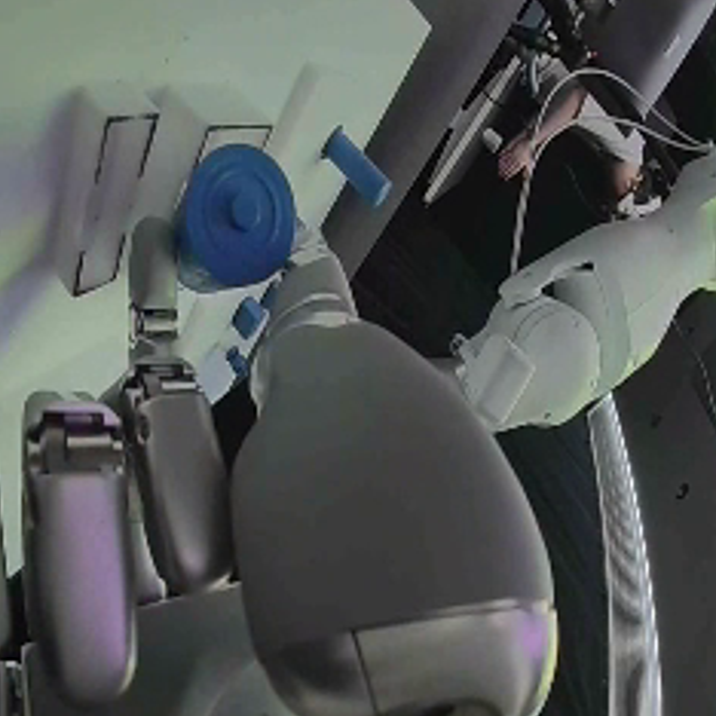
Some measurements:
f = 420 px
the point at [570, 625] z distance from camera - 169.6 cm
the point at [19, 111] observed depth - 6.6 cm
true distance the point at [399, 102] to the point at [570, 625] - 202.7 cm
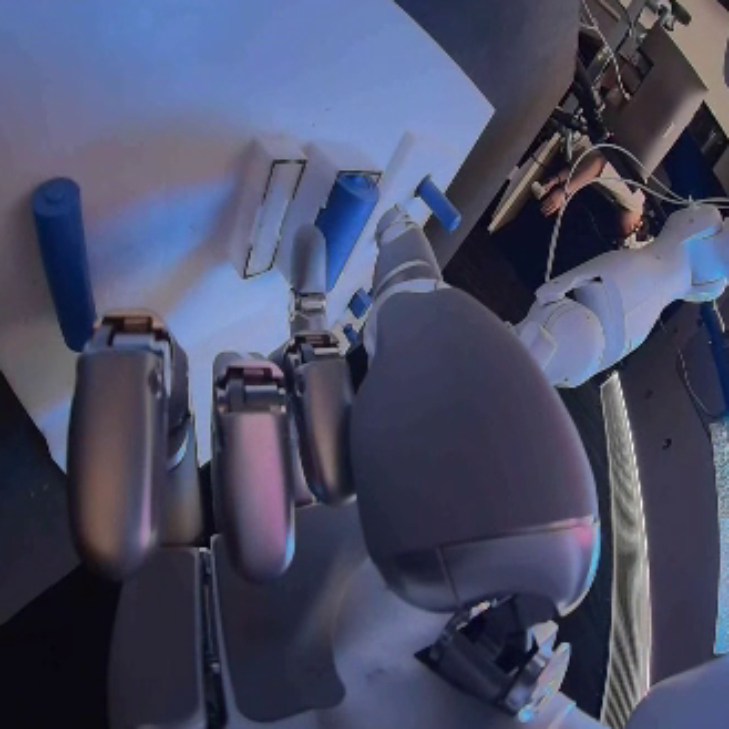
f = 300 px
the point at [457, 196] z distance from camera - 37.6 cm
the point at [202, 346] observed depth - 16.7 cm
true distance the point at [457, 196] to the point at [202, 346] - 35.9 cm
